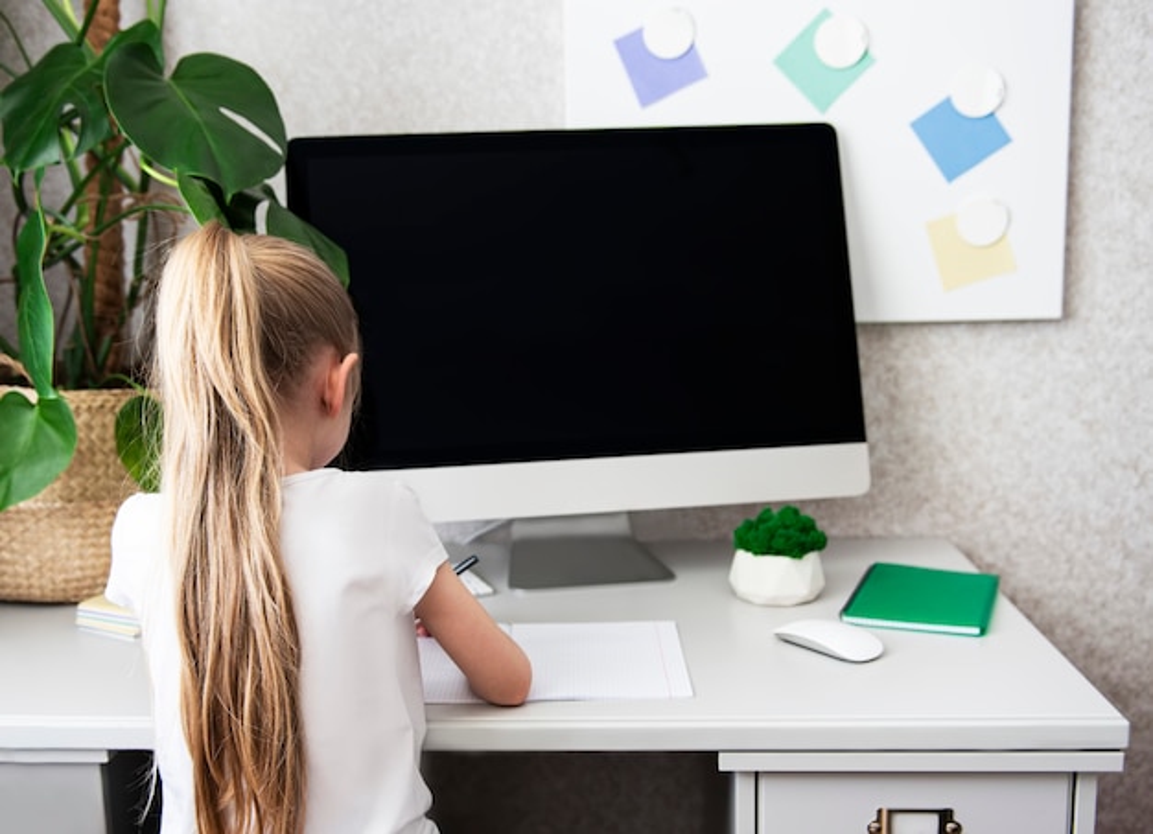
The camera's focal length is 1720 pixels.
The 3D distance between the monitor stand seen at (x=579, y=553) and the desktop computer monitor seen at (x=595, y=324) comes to 27 cm.
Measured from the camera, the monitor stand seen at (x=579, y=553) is 198 cm away.
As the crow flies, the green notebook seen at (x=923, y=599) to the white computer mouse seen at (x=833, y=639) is 18 cm.
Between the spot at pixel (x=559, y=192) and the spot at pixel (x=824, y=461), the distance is 42 cm.
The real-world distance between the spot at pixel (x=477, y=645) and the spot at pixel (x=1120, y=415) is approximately 94 cm.
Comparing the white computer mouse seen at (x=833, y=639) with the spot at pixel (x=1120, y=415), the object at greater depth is the spot at pixel (x=1120, y=415).
